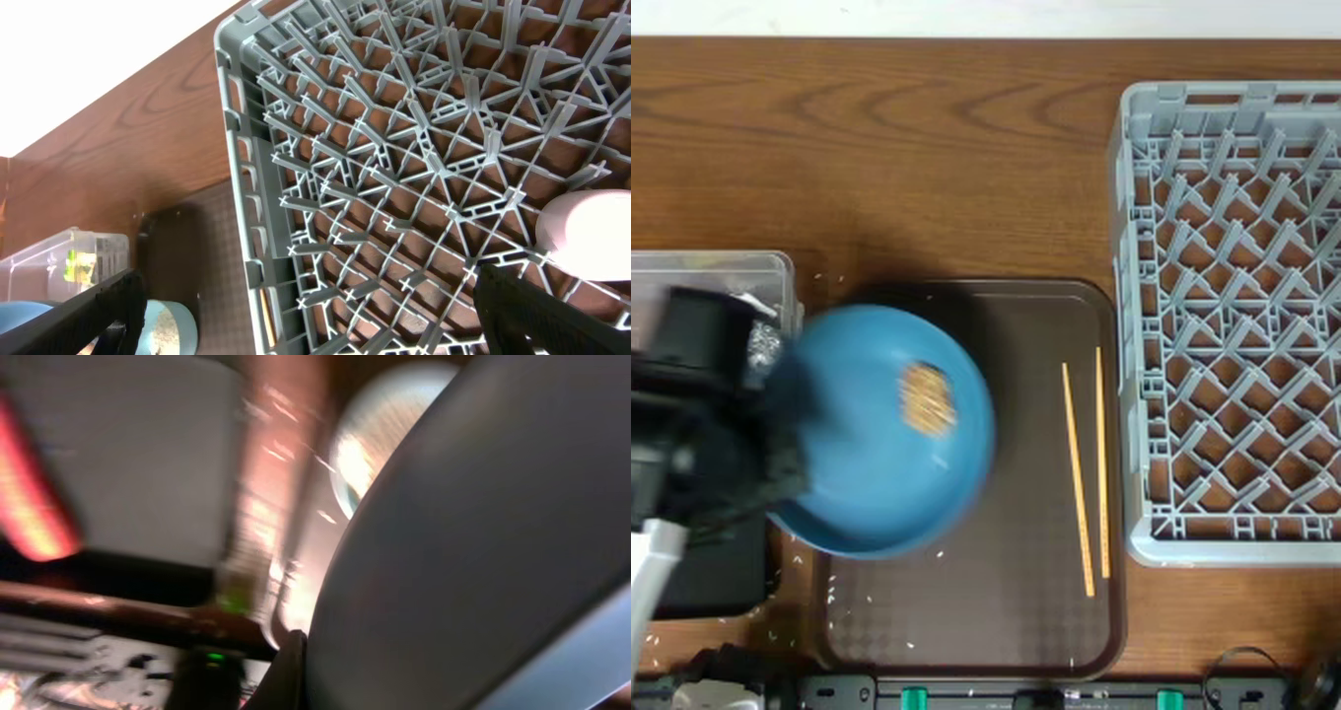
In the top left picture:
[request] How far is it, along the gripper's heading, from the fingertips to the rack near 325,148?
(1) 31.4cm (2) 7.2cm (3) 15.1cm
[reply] 1
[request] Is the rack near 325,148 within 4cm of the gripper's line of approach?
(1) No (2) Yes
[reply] 1
